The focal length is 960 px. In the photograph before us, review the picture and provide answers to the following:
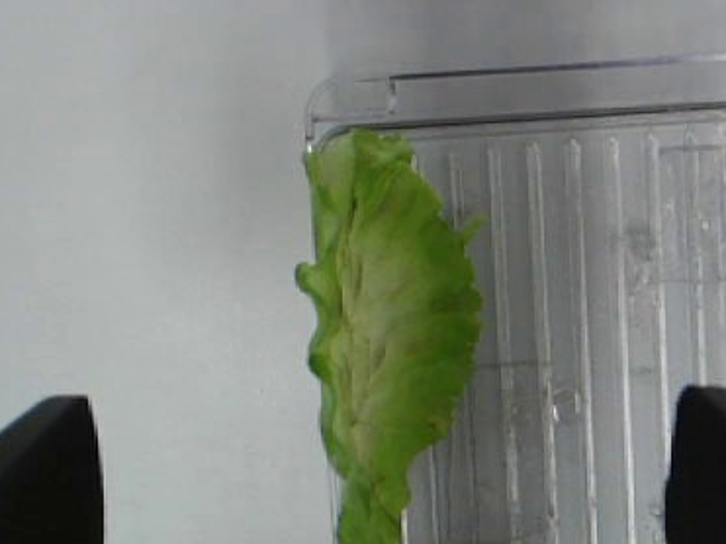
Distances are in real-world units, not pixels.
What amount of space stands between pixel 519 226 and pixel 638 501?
0.089m

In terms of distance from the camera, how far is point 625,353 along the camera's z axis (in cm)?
28.1

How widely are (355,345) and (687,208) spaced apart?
0.357 feet

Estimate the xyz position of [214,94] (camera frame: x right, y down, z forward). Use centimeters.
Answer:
(-4.1, -4.9, 26.7)

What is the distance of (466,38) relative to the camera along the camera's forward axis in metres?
0.266

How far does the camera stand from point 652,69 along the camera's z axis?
10.57 inches

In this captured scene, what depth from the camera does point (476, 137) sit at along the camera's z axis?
0.270m

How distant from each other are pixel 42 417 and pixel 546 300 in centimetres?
19.0

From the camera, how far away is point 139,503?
28.5 centimetres

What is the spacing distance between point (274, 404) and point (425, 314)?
0.170ft

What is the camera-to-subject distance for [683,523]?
4.63 inches

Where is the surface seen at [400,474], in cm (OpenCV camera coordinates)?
(1.0, 5.6, 27.4)

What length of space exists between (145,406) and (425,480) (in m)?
0.083

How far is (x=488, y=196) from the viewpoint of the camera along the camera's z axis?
273 mm

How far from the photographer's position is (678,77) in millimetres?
269

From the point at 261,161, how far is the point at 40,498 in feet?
0.579

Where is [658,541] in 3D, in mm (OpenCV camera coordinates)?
(87, 79, 289)

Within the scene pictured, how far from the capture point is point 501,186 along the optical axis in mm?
273
